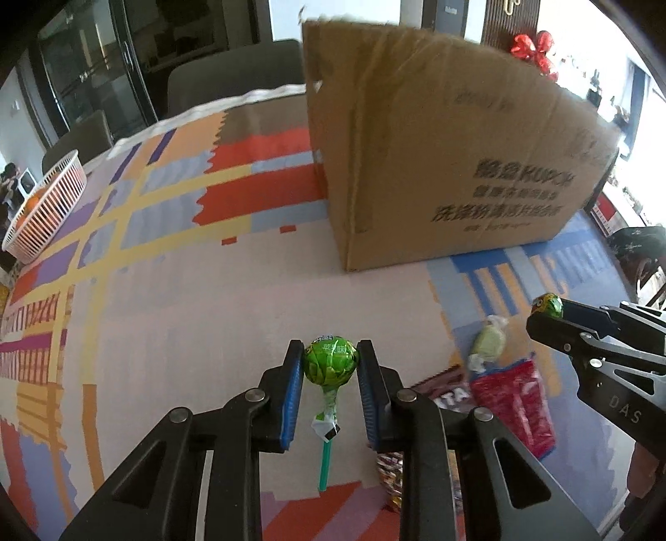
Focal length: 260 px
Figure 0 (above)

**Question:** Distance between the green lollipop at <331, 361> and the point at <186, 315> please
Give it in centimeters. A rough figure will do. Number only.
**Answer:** 12

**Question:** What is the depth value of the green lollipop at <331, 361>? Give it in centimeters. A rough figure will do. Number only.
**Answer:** 10

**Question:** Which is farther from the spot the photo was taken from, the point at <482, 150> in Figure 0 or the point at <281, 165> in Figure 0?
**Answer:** point at <281, 165> in Figure 0

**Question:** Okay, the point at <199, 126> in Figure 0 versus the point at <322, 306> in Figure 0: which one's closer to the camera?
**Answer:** point at <322, 306> in Figure 0

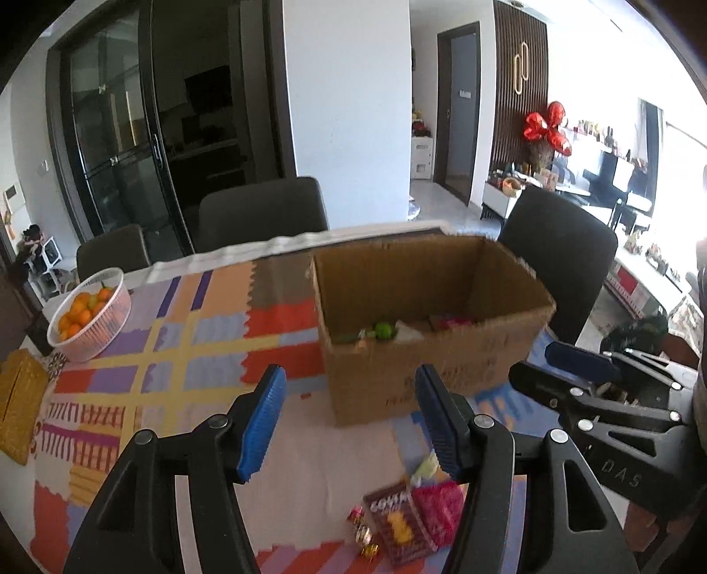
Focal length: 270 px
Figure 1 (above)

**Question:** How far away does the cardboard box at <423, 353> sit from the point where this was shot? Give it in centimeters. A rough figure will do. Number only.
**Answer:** 21

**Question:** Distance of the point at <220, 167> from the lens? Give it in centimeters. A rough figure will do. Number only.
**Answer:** 273

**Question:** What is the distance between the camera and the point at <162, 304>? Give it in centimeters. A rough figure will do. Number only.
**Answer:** 48

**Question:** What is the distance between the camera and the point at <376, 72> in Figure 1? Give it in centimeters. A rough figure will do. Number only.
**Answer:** 95

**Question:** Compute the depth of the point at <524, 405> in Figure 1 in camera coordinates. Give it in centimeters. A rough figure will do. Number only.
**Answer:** 29

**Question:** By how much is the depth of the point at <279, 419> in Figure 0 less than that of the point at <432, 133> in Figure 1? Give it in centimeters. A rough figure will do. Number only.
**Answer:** 292

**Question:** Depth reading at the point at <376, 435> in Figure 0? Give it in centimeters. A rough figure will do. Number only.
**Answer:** 7

